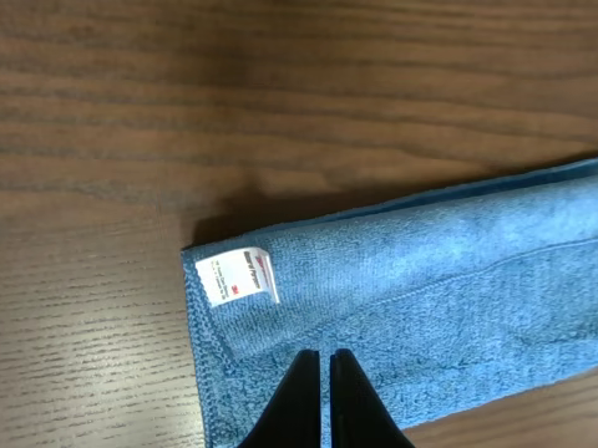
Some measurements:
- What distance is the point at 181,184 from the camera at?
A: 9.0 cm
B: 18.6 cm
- B: 18.6 cm
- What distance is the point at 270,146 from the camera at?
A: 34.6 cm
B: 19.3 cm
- B: 19.3 cm
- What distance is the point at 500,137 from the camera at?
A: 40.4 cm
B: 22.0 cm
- B: 22.0 cm
